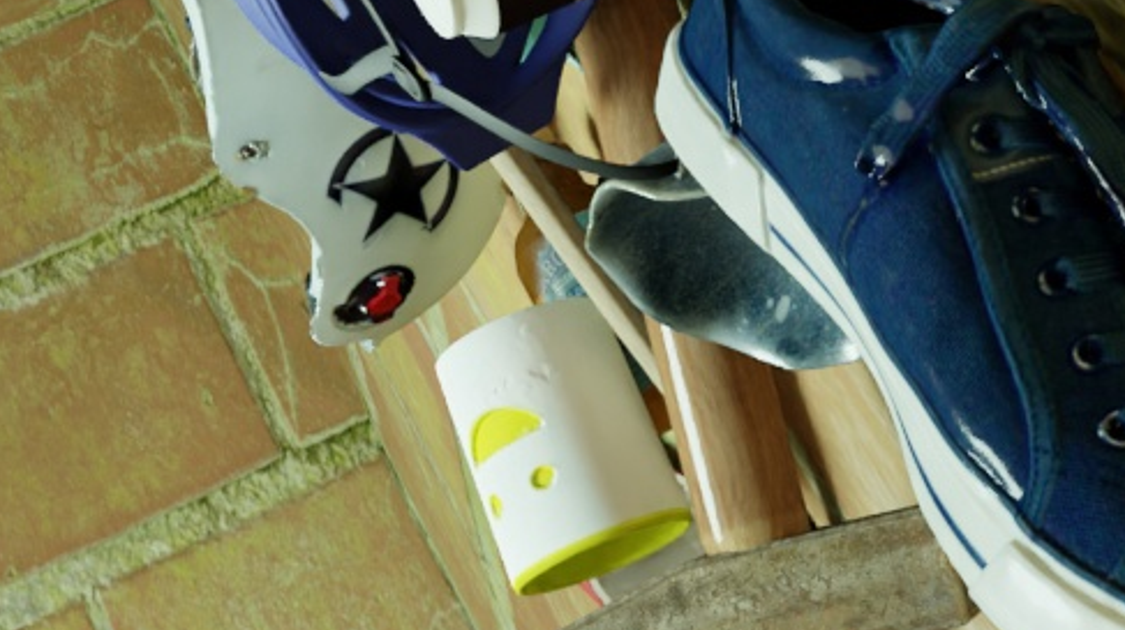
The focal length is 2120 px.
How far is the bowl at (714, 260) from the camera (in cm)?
72.4
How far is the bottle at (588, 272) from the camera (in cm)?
101.4
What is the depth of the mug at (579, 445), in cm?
92.4
